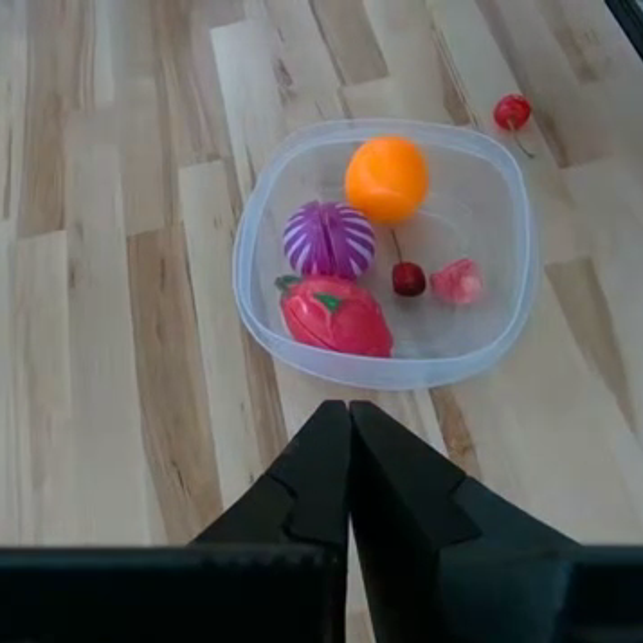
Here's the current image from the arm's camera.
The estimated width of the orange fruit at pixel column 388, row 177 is 52 millimetres.
